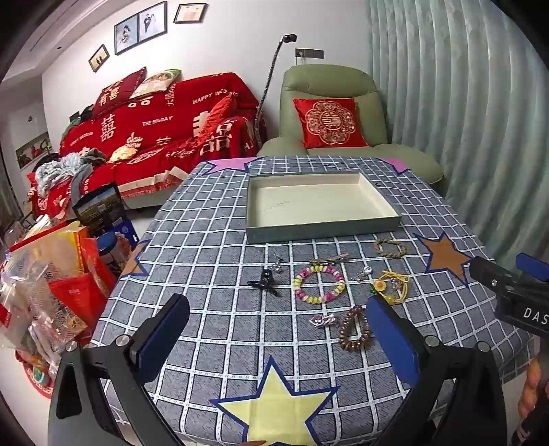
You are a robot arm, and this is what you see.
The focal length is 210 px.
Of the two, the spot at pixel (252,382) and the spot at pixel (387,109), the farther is the spot at pixel (387,109).
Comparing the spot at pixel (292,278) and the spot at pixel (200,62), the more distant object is the spot at pixel (200,62).
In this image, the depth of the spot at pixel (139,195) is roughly one hundred nineteen centimetres.
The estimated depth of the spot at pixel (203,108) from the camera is one hundred forty-one centimetres.
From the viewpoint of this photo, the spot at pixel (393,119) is one hundred twenty-four centimetres away.
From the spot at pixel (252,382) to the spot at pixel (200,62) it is two hundred nineteen centimetres.
